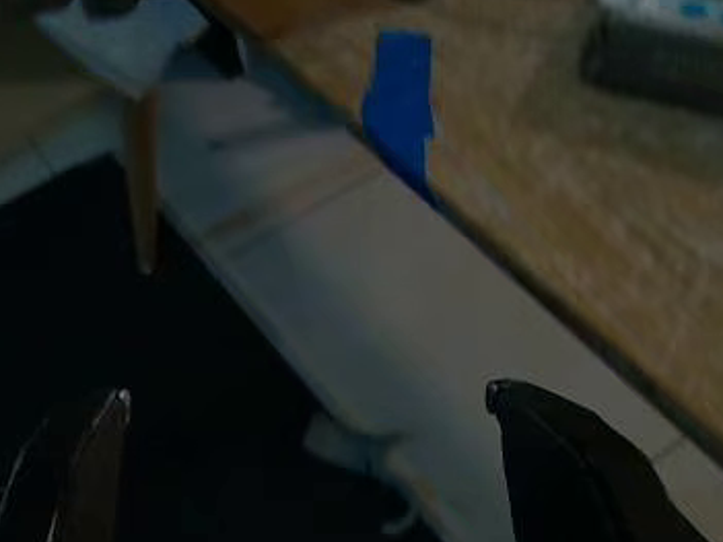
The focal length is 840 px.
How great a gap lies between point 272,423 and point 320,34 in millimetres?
720

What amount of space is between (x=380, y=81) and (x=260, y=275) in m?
0.84

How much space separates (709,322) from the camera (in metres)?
0.18

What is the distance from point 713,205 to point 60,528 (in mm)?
172

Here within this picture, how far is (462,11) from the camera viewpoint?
0.851 ft

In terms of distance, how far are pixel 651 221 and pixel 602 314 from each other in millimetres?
29

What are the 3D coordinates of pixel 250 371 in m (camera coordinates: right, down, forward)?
(-0.134, 0.119, 0.977)

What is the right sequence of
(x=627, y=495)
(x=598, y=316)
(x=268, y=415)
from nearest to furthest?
1. (x=627, y=495)
2. (x=598, y=316)
3. (x=268, y=415)

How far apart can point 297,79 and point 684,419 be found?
14.8 centimetres

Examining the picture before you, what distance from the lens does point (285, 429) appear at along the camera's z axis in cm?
92.9

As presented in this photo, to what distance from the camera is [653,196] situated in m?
0.21

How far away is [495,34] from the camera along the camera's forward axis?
9.89 inches

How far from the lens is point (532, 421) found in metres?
0.10

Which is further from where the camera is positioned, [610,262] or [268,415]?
[268,415]

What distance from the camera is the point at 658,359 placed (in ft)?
0.59

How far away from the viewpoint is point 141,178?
953 mm

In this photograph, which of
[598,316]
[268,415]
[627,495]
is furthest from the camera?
[268,415]

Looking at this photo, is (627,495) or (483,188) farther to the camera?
(483,188)

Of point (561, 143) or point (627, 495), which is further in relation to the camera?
point (561, 143)

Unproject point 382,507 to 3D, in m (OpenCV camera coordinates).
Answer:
(0.019, 0.246, 0.870)

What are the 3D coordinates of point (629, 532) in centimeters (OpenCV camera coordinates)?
(2.4, 2.4, 7.9)

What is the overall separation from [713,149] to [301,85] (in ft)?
0.38

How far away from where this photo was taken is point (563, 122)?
0.23 m
